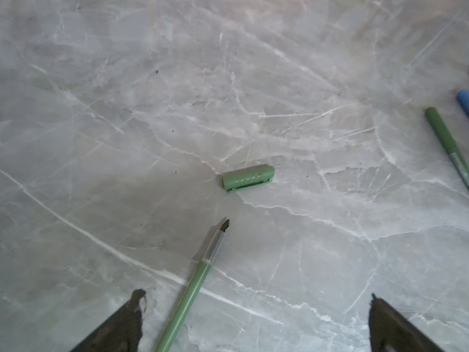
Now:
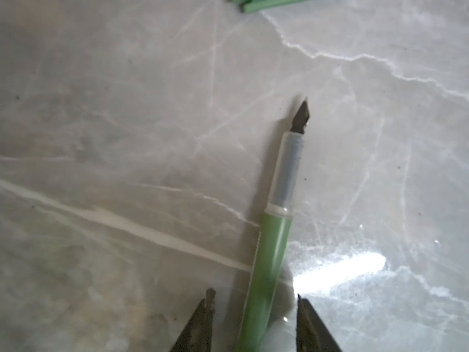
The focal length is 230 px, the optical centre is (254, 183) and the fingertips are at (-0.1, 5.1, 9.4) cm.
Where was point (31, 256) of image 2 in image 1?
[133, 291]
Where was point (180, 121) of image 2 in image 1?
[202, 232]
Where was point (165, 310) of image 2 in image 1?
[187, 321]
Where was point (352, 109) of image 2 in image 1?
[273, 227]
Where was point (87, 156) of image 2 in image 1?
[163, 247]
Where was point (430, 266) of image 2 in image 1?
[318, 303]
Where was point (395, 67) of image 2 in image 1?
[290, 210]
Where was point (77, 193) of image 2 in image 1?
[156, 263]
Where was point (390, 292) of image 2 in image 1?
[299, 317]
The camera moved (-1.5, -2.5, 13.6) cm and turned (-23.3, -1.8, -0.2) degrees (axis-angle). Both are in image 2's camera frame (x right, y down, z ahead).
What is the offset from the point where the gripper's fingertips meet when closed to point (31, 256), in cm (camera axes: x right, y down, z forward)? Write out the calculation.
In image 1: (133, 291)
Lens distortion: small
Without the rotation = (133, 291) rotated by (23.3, 1.8, 0.2) degrees = (153, 189)
Disparity in x = 153 - 31 = 122 px
Pixels from centre = 153 - 254 = -101 px
Depth = (focal length × move right - pixels from centre × move ahead) / disparity = (230 × (-1.5) - (-101) × 13.6) / 122 = (-345 - (-1373.6)) / 122 = 1028.6 / 122 = 8.4 cm
Right of the camera ≈ -8.1 cm
Down from the camera ≈ 2.5 cm
From the fingertips = (right, down, depth) - fingertips = (-8.1, 2.5, 8.4) - (-0.1, 5.1, 9.4) = (-8.0, -2.6, -1.0) cm
Between the fingers? no
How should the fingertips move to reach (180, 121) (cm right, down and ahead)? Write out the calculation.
In image 1: (202, 232)
Lens distortion: small
Without the rotation = (202, 232) rotated by (23.3, 1.8, 0.2) degrees = (210, 137)
Disparity in x = 210 - 180 = 30 px
Pixels from centre = 210 - 254 = -44 px
Depth = (focal length × move right - pixels from centre × move ahead) / disparity = (230 × (-1.5) - (-44) × 13.6) / 30 = (-345 - (-598.4)) / 30 = 253.4 / 30 = 8.4 cm
Right of the camera ≈ -2.7 cm
Down from the camera ≈ -2.1 cm
From the fingertips = (right, down, depth) - fingertips = (-2.7, -2.1, 8.4) - (-0.1, 5.1, 9.4) = (-2.6, -7.2, -1.0) cm
Between the fingers? no
